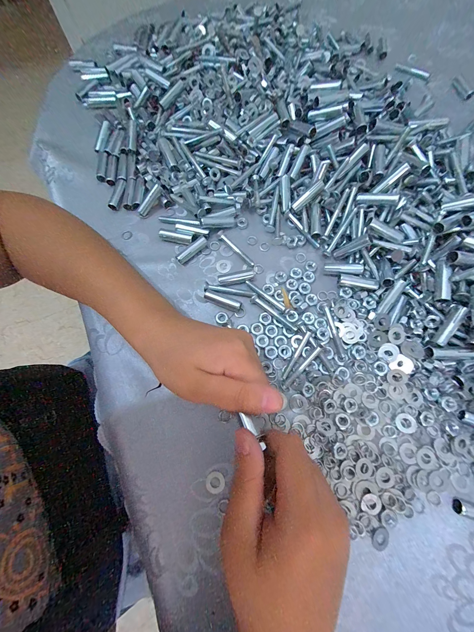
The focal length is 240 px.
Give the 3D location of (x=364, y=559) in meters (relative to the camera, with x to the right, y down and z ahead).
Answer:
(0.101, 0.194, 0.193)

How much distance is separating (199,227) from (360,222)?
0.576 ft

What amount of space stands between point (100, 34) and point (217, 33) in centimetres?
21.7

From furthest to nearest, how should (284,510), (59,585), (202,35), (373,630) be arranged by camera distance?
1. (202,35)
2. (59,585)
3. (373,630)
4. (284,510)

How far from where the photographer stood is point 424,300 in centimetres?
24.5

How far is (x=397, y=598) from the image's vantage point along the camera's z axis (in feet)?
0.613

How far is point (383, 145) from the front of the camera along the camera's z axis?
0.263 m

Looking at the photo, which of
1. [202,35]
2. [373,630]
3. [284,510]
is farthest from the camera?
[202,35]

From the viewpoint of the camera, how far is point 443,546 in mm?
196

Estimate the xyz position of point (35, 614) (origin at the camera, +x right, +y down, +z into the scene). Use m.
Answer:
(-0.214, 0.318, 0.259)

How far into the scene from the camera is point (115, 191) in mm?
294

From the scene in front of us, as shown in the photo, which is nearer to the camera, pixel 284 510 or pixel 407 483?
pixel 284 510

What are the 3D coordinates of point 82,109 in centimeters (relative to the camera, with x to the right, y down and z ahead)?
(-22.0, -29.4, 34.5)

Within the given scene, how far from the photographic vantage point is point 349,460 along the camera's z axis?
20.8 cm

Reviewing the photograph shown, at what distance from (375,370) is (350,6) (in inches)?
25.33

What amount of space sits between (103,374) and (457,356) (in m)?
0.337

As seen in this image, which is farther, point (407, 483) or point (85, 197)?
point (85, 197)

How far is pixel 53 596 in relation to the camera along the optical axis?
0.885ft

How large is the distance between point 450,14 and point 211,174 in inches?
21.70

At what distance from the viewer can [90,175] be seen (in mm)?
311

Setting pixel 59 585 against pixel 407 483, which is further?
pixel 59 585

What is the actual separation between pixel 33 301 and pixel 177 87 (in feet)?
3.590

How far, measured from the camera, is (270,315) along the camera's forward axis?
0.251 m
